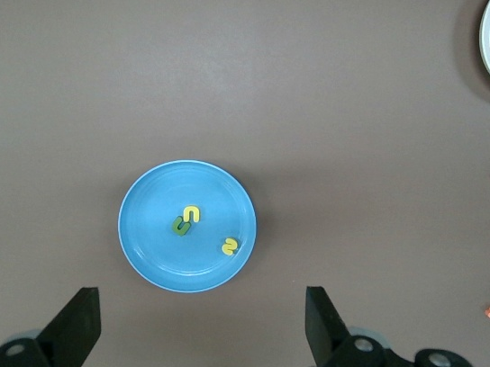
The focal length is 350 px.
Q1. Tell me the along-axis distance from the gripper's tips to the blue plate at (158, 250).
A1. Moving straight along its axis, the tool tip reaches the level of the blue plate at (158, 250) after 35.3 cm.

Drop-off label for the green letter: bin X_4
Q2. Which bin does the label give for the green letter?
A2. The label gives bin X_4 for the green letter.

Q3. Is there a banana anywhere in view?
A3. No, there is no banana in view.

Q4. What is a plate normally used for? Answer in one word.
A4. Eating

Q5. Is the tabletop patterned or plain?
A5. The tabletop is a plain greyish-brown with no obvious pattern.

